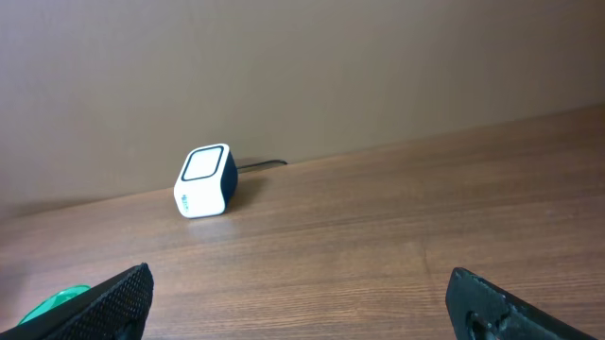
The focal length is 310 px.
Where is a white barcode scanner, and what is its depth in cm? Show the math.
Pixel: (206, 182)
Endpoints: (175, 186), (238, 175)
Size in the image = √((238 − 175)² + (186 − 175)²) = 64 px
Physical size ≈ 11.5 cm
Depth = focal length × physical size ÷ size in the image = 310 × 11.5 ÷ 64 = 55.7 cm
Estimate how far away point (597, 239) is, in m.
0.297
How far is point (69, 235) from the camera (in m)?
0.602
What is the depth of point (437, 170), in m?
0.480
